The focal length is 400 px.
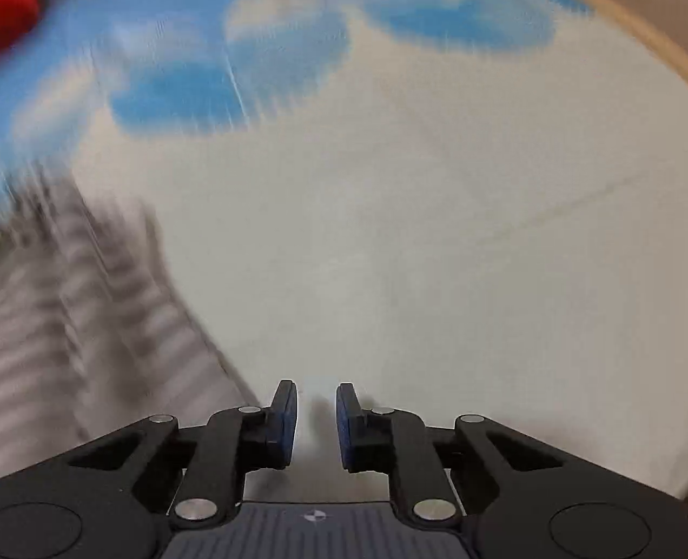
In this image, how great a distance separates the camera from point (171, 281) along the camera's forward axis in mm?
232

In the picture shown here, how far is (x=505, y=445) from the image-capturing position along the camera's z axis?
80 mm

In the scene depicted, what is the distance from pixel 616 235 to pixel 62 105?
56.0 centimetres

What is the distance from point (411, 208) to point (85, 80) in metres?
0.432

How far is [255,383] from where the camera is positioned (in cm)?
19.9

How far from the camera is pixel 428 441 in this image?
0.082 metres

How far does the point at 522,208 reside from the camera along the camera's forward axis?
9.72 inches

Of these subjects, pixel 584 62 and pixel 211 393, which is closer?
pixel 211 393

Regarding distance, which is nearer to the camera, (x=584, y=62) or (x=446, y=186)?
(x=446, y=186)

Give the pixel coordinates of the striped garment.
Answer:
(22, 324)

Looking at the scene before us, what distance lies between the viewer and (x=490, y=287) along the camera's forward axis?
0.721 ft

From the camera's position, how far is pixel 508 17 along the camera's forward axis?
0.392m

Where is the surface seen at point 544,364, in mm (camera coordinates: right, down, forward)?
(109, 45, 196)

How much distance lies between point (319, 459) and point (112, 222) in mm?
214

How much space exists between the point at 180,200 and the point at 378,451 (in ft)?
0.770

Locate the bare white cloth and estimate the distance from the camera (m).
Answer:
[428,258], 0.230 m

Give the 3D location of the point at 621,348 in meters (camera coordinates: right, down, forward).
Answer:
(0.166, 0.039, 0.197)

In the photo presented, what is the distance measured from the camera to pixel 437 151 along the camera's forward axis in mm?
274

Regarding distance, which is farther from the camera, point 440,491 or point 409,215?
point 409,215
